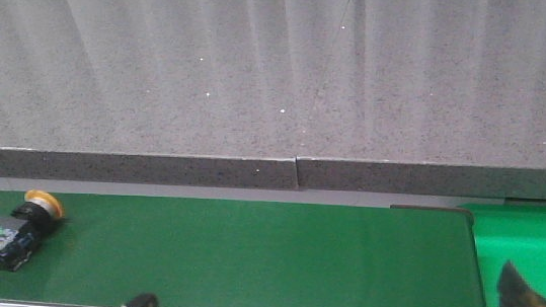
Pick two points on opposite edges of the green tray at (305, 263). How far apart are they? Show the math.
Real span: about 39.2 cm
Edges: (46, 241), (478, 275)
Apparent span = sqrt((478 - 46)^2 + (275 - 241)^2) = 433 px
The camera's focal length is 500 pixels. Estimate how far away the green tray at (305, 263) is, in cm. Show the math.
Depth = focal length * real span / apparent span = 500 * 39.2 / 433 = 45.3 cm
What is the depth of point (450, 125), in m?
0.570
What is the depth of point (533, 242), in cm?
53.7
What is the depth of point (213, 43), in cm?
82.4
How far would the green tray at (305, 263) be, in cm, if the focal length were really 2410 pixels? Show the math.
Depth = focal length * real span / apparent span = 2410 * 39.2 / 433 = 218.2 cm
